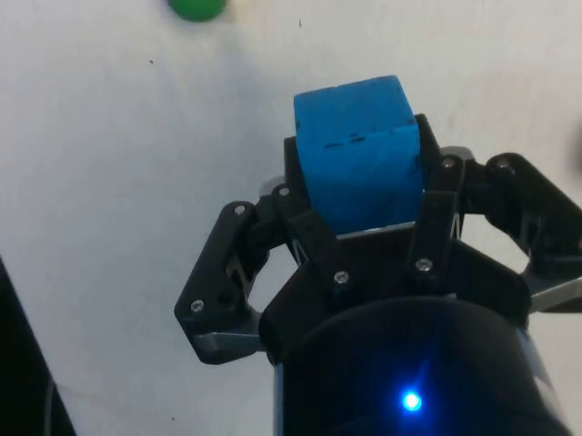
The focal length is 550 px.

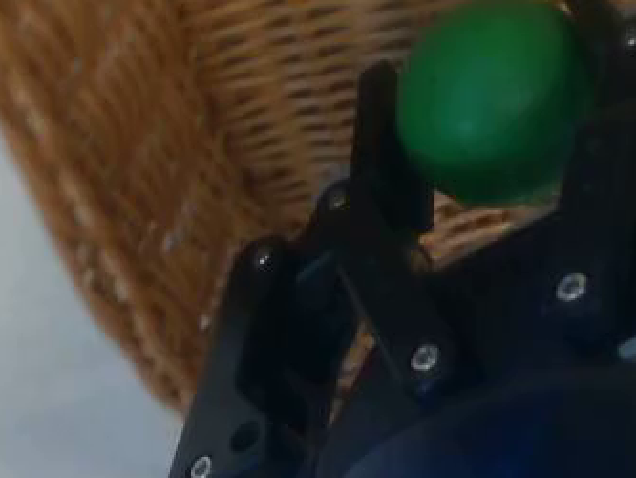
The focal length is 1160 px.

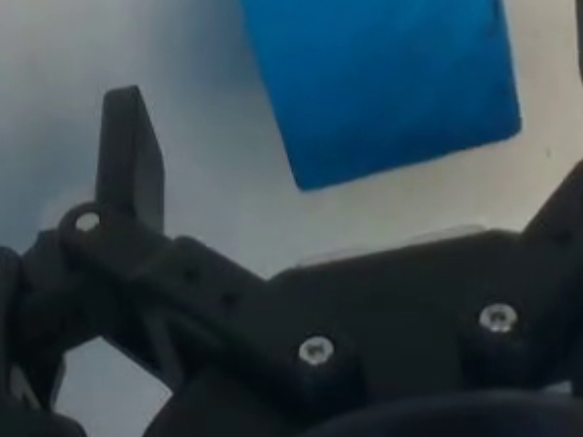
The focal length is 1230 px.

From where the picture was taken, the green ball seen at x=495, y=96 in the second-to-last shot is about 19 centimetres away.
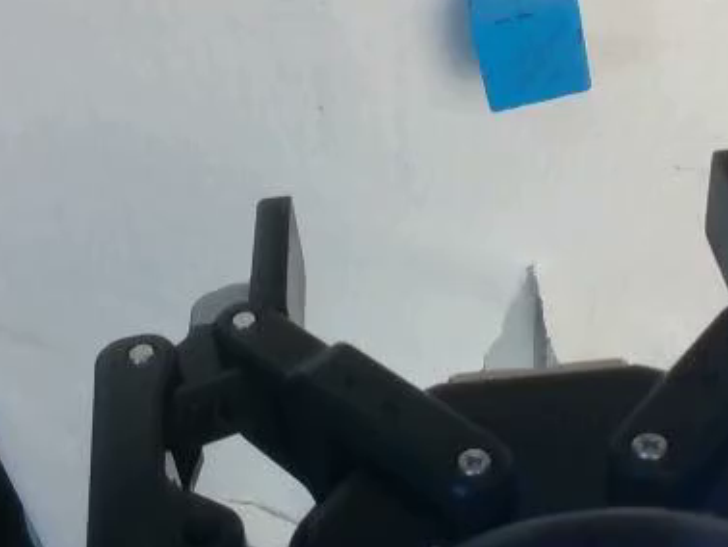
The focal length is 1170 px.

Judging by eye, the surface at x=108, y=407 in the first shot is 63 centimetres from the camera.
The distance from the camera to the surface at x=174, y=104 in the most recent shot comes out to 63 centimetres.
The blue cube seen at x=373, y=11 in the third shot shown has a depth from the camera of 24 centimetres.
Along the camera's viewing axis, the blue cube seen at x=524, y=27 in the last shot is 54 centimetres out.
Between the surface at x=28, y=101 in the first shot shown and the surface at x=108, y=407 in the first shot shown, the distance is 36 centimetres.
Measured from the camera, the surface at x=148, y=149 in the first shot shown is 45 centimetres away.
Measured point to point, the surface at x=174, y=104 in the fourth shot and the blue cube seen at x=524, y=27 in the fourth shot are 20 centimetres apart.
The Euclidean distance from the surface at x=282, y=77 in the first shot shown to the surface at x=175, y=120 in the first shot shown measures 9 centimetres.
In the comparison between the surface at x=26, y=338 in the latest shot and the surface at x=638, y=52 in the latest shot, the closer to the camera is the surface at x=638, y=52 in the latest shot.
